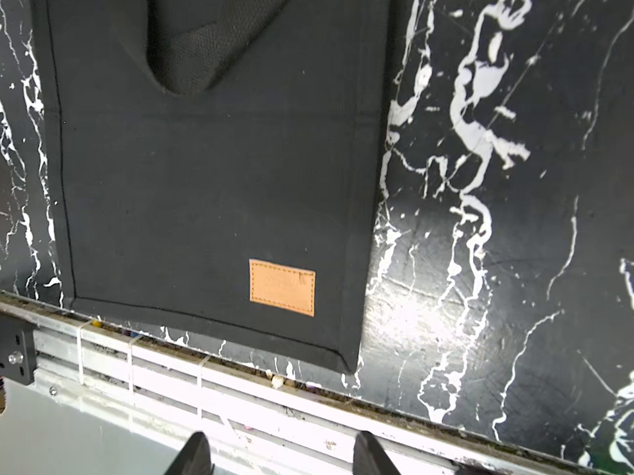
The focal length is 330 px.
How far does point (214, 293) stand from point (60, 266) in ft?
0.54

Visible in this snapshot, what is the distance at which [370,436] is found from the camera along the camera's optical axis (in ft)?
0.30

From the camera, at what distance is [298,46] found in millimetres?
210

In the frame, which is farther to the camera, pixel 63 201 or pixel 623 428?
pixel 63 201

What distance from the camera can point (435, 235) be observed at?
210 mm

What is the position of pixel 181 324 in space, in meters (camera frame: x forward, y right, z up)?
(0.264, -0.117, -0.070)

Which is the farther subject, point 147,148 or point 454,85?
point 147,148

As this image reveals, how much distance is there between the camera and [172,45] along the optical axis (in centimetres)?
22.7

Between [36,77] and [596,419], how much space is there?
0.46 m

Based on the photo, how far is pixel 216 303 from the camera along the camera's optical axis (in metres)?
0.25

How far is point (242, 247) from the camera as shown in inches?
9.47

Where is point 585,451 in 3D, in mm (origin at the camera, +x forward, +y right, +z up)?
(211, 163, -123)

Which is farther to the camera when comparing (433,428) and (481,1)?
(433,428)

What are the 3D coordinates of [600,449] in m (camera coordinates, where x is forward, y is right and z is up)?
(0.209, 0.170, -0.120)

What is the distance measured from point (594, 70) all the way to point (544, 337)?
0.439 ft

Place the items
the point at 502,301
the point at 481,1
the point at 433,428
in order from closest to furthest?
1. the point at 481,1
2. the point at 502,301
3. the point at 433,428

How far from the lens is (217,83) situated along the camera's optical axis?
22.5 centimetres

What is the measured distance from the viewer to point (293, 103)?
0.708 feet

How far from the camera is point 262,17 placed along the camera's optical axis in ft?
0.69

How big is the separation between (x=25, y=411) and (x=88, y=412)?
0.11m

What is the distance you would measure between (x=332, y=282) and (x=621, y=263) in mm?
156

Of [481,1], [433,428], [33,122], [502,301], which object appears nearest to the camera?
[481,1]

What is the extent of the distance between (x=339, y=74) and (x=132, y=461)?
0.38 m
